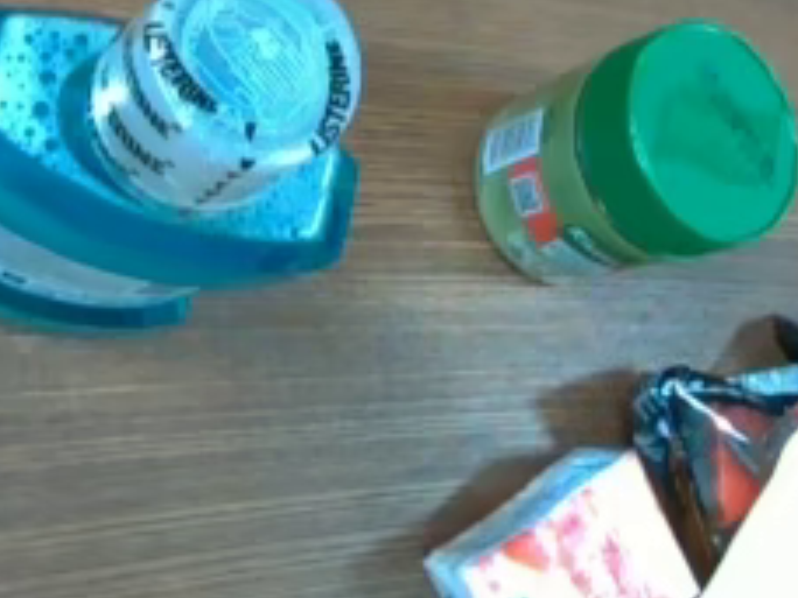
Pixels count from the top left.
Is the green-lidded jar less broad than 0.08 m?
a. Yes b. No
a

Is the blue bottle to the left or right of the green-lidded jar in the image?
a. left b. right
a

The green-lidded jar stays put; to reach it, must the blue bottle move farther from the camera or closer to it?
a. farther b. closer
a

